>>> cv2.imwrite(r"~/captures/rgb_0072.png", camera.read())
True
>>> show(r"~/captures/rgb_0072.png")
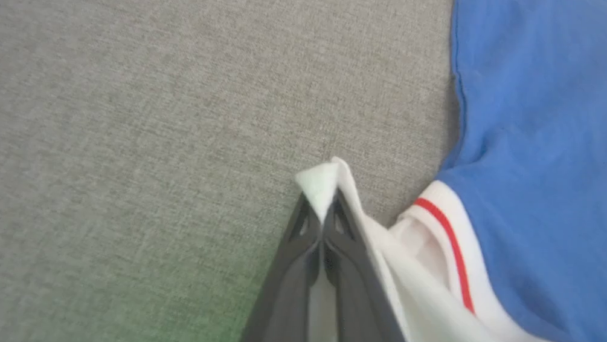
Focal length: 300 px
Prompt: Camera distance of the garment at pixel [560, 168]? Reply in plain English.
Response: Around 12.4cm.

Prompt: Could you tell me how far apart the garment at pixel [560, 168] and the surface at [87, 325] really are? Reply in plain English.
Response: I get 18.5cm.

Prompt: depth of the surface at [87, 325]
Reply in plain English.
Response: It's 8.2cm away.

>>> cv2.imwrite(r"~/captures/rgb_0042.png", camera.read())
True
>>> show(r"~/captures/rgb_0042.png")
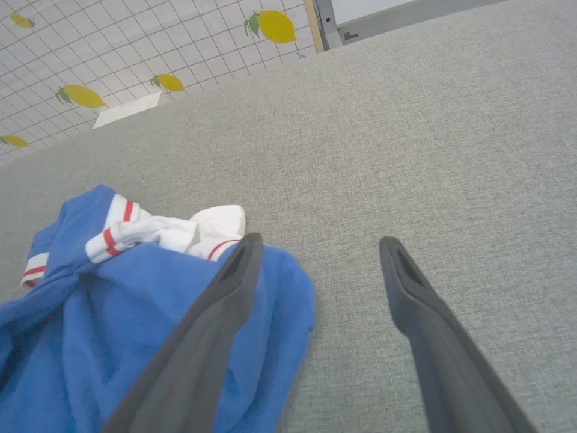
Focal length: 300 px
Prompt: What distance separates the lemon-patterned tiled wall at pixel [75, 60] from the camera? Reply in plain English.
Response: The depth is 78.9cm.

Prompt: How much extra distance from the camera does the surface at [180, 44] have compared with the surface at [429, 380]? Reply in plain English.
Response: About 70.2cm.

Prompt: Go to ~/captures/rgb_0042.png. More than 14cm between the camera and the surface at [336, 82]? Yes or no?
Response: Yes

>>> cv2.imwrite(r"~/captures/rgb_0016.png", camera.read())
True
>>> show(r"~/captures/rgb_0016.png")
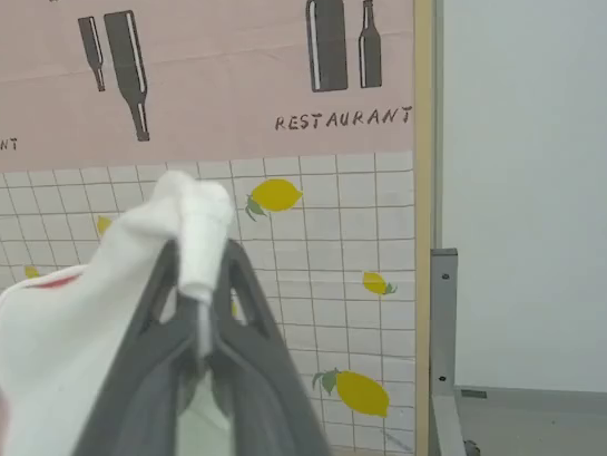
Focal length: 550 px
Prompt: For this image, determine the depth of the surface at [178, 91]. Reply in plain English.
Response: About 74.5cm from the camera.

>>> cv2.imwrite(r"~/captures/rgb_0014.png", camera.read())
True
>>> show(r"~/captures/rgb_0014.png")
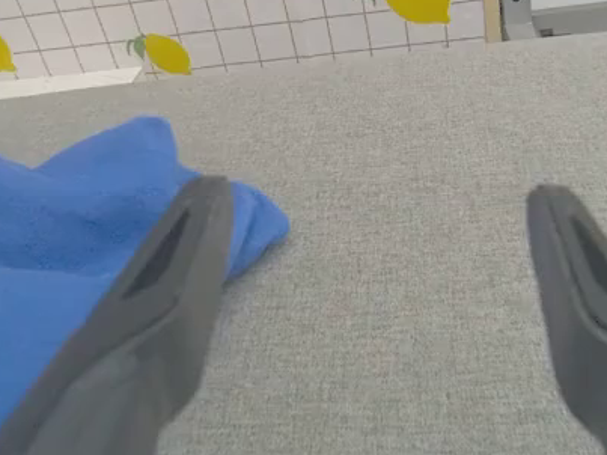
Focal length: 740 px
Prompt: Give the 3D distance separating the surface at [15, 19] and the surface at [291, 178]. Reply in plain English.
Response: About 79.0cm apart.

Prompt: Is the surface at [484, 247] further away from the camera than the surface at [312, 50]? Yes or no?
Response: No

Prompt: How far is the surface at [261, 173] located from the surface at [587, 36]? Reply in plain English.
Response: It comes to 20.5cm.

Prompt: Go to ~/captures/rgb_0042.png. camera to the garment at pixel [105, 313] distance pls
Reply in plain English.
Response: About 17.2cm from the camera.

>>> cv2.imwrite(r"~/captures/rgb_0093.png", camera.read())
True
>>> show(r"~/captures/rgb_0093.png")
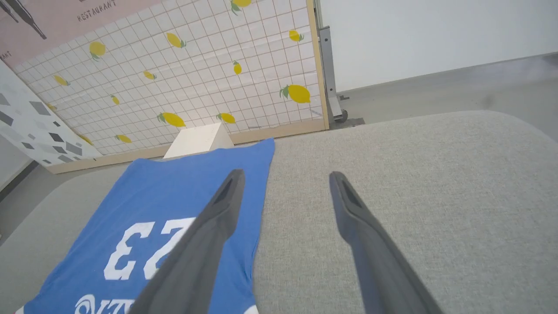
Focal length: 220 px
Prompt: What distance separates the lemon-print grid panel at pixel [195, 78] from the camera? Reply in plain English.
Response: Roughly 84.2cm.

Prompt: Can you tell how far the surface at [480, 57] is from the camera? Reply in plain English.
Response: Its depth is about 89.5cm.

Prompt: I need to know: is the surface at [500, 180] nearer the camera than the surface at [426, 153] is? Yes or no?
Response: Yes

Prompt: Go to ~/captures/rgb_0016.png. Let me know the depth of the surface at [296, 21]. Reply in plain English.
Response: Roughly 69.1cm from the viewpoint.

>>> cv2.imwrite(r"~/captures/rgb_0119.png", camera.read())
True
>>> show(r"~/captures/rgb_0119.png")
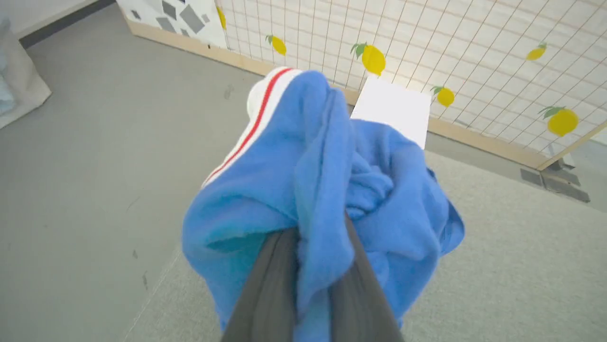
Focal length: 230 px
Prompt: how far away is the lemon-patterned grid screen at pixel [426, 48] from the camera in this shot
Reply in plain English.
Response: About 65.2cm.

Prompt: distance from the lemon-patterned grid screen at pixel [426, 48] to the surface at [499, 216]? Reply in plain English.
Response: Looks like 55.0cm.

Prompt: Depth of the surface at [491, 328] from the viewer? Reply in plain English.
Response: Around 20.8cm.

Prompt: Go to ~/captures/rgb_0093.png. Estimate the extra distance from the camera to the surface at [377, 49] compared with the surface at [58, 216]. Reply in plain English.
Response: Just about 47.7cm.

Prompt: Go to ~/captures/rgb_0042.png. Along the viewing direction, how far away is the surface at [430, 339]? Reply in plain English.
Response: Looks like 6.9cm.

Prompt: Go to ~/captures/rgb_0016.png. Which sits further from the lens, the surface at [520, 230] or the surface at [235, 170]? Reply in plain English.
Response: The surface at [520, 230] is farther.

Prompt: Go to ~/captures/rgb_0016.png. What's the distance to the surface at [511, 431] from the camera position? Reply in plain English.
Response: It's 110.7cm away.

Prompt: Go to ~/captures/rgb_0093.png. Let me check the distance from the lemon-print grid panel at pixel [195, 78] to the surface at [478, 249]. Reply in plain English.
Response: Straight line: 91.6cm.

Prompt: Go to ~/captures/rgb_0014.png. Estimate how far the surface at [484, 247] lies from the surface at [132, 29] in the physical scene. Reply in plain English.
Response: roughly 79.4cm

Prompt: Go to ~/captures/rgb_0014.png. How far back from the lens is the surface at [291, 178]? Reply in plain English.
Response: 31.7cm, roughly.

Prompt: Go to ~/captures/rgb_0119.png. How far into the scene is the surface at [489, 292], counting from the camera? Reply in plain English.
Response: Its depth is about 22.6cm.

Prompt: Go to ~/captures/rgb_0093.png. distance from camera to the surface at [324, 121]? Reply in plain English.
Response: About 94.0cm.

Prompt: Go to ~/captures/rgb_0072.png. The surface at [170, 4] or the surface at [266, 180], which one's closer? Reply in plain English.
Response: Closer: the surface at [266, 180]

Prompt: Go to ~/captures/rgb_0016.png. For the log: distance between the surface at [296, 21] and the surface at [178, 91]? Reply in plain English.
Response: About 18.4cm, straight-line.

